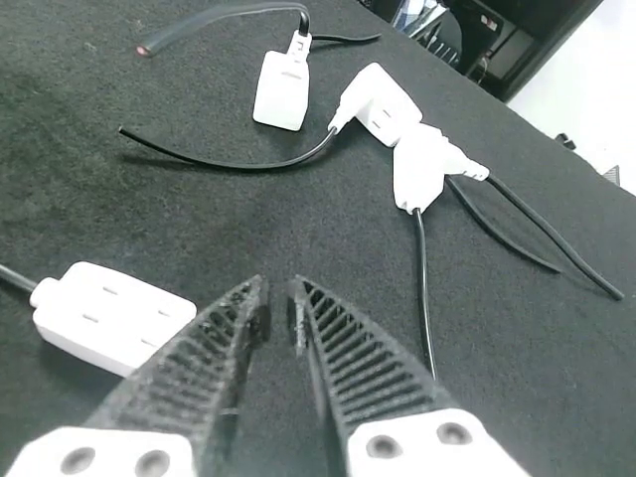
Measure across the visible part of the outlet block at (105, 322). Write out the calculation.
True size ≈ 3.3 cm
Endpoints: (89, 362), (126, 274)
Size in the image = √((126 − 89)² + (362 − 274)²) = 95 px
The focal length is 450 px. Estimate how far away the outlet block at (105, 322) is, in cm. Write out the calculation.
Distance from the camera = focal length × true size ÷ size in the image = 450 × 3.3 ÷ 95 = 15.6 cm
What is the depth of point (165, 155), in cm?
23.1
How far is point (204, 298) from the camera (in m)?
0.195
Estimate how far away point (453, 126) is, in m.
0.344
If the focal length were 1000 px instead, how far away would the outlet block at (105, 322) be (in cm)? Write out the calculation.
Distance from the camera = focal length × true size ÷ size in the image = 1000 × 3.3 ÷ 95 = 34.7 cm
